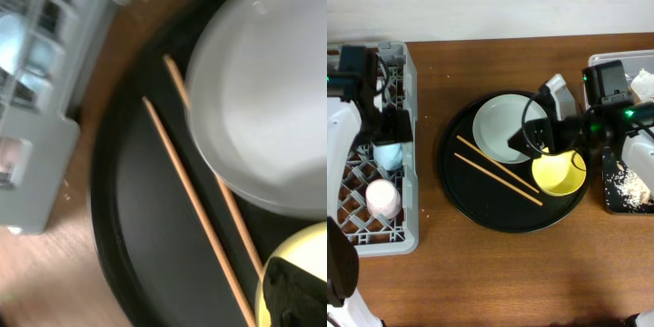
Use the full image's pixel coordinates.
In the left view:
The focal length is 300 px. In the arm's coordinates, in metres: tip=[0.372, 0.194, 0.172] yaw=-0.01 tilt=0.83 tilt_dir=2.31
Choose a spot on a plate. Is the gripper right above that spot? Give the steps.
Plate: pixel (316, 101)
Spot straight below the gripper: (257, 233)
Gap right in the image ≈ 0.049 m
Gap up in the image ≈ 0.098 m
Image right, in the arm's axes = (cos(yaw), sin(yaw)) = (cos(-0.01), sin(-0.01)) = (1.000, -0.010)
Image up, in the arm's axes = (-sin(yaw), cos(yaw)) = (0.010, 1.000)
Move = gap right × image right + gap up × image up = 0.049 × (1.000, -0.010) + 0.098 × (0.010, 1.000) = (0.050, 0.098) m
Goal = tip + move = (0.372, 0.194) + (0.050, 0.098) = (0.422, 0.292) m
Distance to move = √(0.050² + 0.098²) = 0.110 m
Lined up (within 0.02 m)? 0.110 ≥ 0.02, so no
